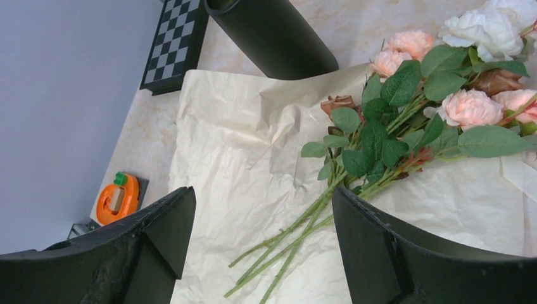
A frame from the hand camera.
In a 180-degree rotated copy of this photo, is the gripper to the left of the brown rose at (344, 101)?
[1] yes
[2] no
[2] no

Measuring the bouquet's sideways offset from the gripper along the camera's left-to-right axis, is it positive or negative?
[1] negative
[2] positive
[2] positive

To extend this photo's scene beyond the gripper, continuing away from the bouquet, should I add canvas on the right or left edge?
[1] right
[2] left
[2] left

